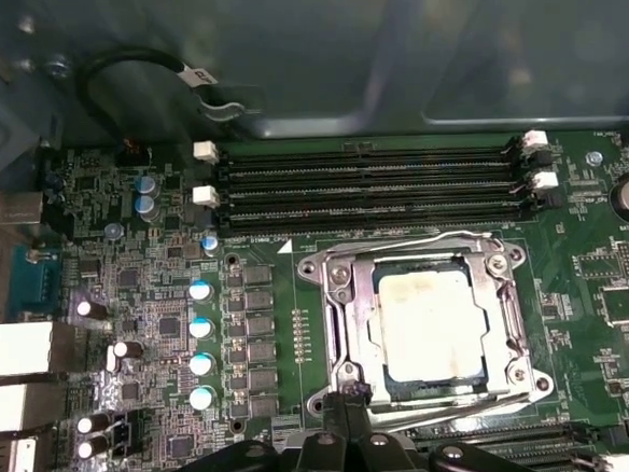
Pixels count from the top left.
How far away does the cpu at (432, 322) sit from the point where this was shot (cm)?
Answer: 17.5 centimeters
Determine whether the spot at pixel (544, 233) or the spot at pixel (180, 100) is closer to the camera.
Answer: the spot at pixel (180, 100)
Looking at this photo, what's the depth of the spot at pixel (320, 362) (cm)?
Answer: 17.4 centimeters
